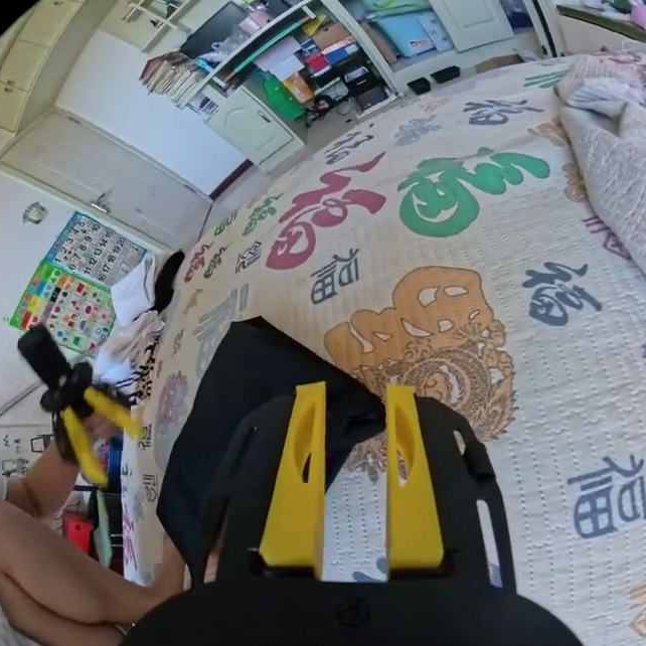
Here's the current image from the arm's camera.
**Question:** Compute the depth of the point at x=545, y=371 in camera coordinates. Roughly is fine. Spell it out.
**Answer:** six inches

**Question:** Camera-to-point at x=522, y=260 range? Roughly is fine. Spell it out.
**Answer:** eight inches

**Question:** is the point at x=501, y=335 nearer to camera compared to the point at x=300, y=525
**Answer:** no

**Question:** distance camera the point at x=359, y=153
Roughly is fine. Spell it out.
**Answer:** seventeen inches

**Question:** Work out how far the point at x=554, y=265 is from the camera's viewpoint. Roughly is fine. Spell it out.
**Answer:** seven inches

